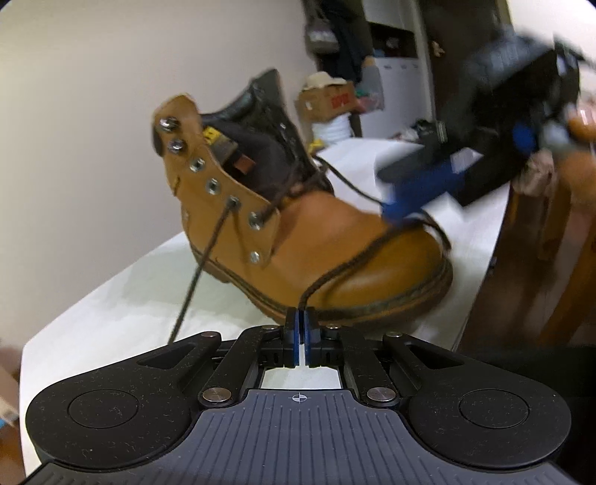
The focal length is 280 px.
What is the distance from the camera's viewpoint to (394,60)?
7.562 feet

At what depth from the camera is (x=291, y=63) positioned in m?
1.890

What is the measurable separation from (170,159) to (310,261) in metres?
0.129

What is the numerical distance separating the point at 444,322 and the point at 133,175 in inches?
63.20

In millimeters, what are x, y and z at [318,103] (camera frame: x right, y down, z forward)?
(158, -1064, 1889)

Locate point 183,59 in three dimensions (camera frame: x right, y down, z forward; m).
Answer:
(-0.693, -1.131, 1.303)

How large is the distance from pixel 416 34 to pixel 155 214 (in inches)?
143.96

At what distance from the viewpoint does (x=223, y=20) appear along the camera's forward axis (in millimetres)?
1367

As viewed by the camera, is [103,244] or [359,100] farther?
[359,100]

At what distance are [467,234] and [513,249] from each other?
1288 millimetres

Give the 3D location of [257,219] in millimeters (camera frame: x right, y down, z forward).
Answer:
(-26, -18, 183)

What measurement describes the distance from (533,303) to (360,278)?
3.989 feet

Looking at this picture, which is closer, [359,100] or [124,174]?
[124,174]

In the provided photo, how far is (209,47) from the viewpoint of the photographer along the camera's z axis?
138.8 cm

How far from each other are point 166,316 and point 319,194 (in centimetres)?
18.0

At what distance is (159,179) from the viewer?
145.9 cm

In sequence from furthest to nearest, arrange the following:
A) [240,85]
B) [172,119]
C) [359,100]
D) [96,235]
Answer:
[359,100] → [240,85] → [96,235] → [172,119]

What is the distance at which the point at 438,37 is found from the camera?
8.142 ft

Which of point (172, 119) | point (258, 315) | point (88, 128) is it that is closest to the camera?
point (172, 119)

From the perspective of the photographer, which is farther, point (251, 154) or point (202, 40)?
point (202, 40)

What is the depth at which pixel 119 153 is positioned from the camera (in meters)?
1.227

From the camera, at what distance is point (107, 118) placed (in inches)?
43.63

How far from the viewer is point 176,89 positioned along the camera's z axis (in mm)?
1353
